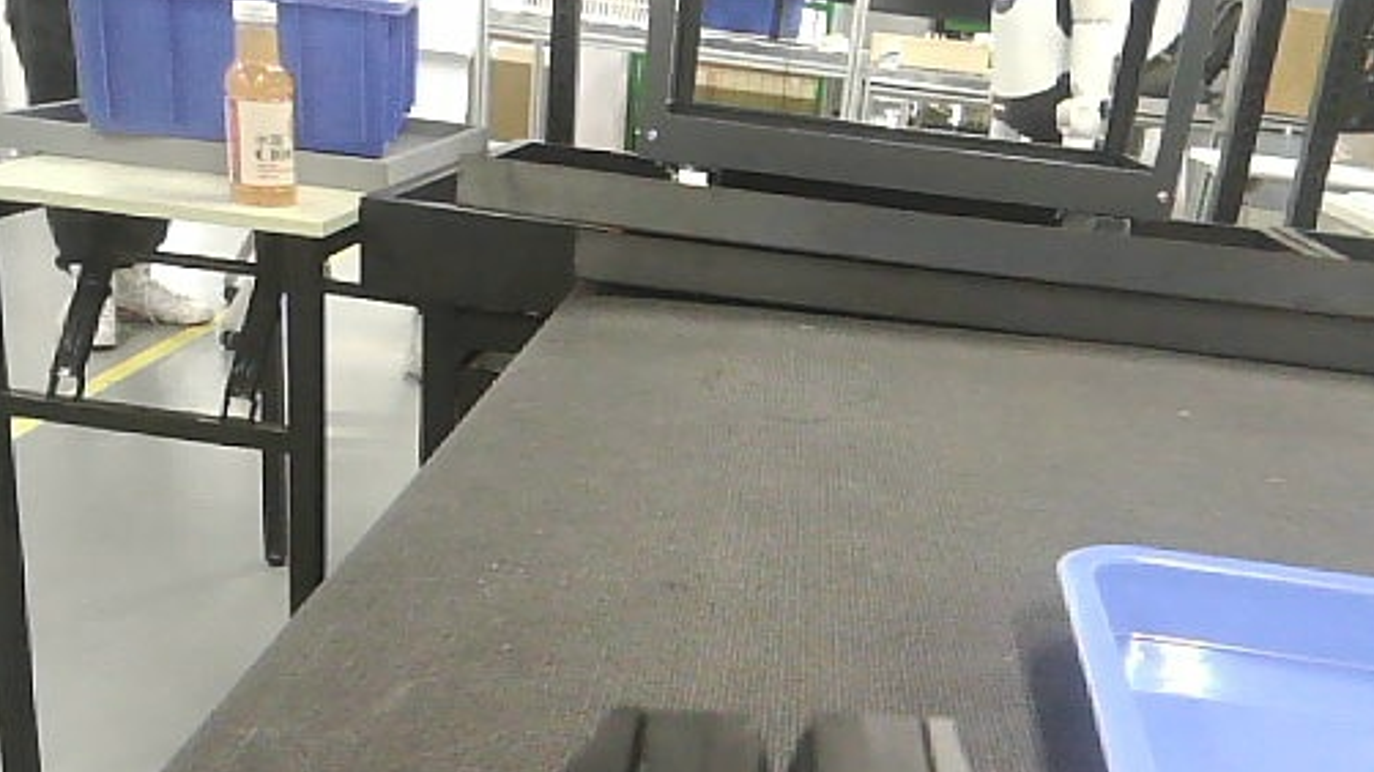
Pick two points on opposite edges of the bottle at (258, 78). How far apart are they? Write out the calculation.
Actual span ≈ 19.9 cm
Opposite edges: (257, 0), (262, 203)
Span in pixels = √((262 − 257)² + (203 − 0)²) = 203 px
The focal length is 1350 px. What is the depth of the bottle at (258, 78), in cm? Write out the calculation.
Depth = focal length × actual span / span in pixels = 1350 × 19.9 / 203 = 132.3 cm
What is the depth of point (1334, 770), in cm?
44.4
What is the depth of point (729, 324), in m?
0.99
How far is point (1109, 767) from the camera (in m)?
0.39
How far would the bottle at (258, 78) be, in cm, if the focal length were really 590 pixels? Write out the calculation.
Depth = focal length × actual span / span in pixels = 590 × 19.9 / 203 = 57.8 cm
